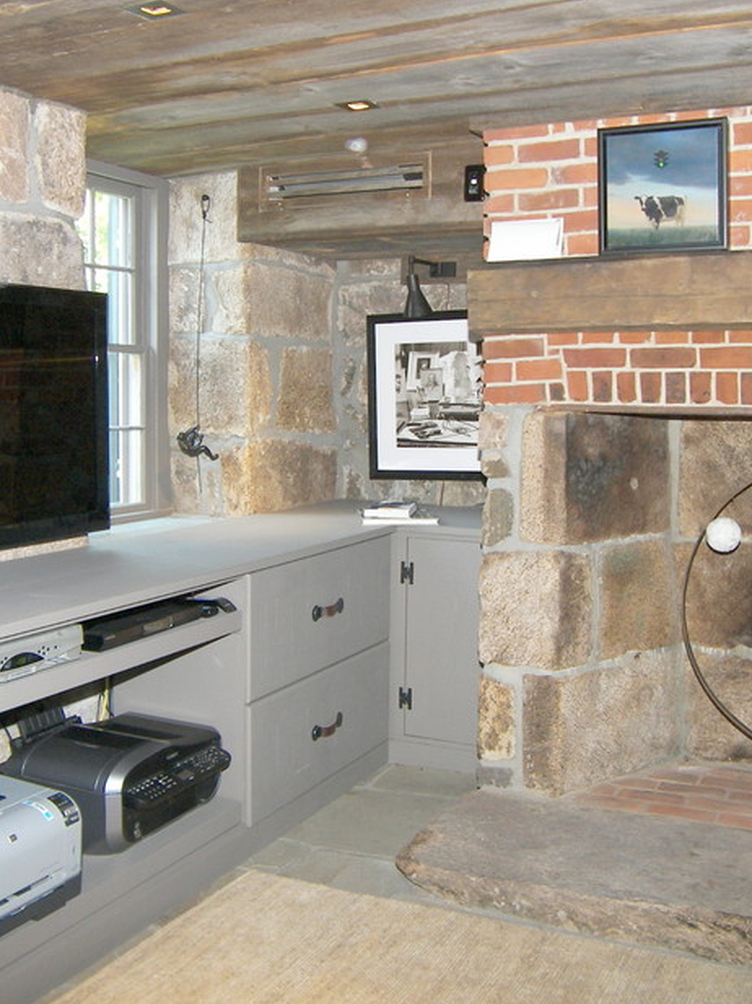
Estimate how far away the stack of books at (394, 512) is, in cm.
385.7
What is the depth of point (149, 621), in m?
2.682
